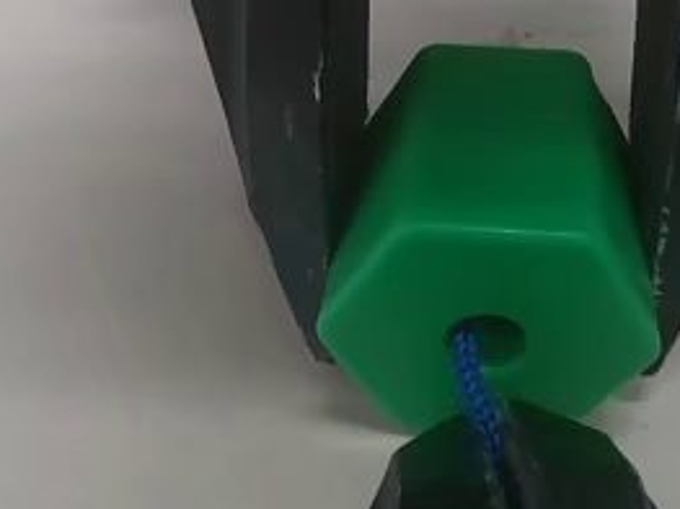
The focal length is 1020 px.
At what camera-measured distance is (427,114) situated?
100mm

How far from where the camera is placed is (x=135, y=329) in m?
0.115

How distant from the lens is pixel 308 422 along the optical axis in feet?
0.346

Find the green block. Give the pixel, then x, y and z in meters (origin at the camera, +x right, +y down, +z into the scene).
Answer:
(489, 238), at (0.013, -0.001, 0.086)

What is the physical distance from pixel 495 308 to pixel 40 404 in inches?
1.97

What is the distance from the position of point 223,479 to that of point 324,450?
0.034ft

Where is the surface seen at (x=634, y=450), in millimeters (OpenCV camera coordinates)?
(30, 20, 102)

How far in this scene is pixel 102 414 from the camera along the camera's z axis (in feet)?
0.352

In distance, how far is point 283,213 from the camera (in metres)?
0.097

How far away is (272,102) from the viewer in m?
0.095

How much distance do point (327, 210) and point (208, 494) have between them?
3.0 centimetres

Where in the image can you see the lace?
[474, 391]

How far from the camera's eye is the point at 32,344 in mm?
114

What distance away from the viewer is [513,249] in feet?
0.284

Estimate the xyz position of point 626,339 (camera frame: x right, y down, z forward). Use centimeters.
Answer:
(2.6, 0.8, 9.0)
